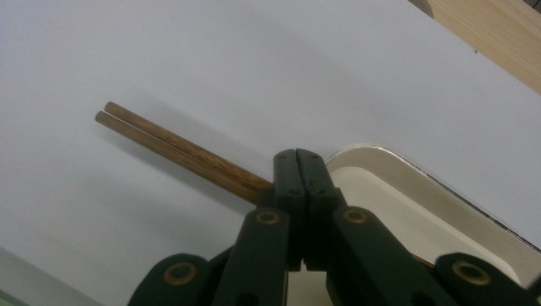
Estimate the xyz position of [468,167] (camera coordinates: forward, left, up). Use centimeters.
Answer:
(16.2, -11.7, -0.9)

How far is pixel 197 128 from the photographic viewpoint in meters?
0.135

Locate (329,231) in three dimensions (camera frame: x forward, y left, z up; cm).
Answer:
(7.3, -1.6, -2.1)

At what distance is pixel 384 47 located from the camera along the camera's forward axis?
0.166m

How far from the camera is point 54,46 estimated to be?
129mm

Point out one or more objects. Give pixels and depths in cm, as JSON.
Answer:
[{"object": "shallow white dish", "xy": [408, 204], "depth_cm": 14.4}, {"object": "white table", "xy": [192, 58], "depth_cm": 14.1}]

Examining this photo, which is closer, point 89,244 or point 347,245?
point 347,245

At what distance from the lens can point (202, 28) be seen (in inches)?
5.72

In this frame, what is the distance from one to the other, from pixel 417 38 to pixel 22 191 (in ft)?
0.730

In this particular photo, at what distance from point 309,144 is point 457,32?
0.520 feet

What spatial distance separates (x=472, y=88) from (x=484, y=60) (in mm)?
23

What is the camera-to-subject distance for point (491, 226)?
13.6cm

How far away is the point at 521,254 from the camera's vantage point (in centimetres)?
14.2

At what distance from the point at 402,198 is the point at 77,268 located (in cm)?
15.4

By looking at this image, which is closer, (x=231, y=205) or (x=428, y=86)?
(x=231, y=205)

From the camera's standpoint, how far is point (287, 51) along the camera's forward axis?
0.152 m

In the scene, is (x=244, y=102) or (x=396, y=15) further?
(x=396, y=15)

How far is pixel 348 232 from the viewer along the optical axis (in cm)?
6.3
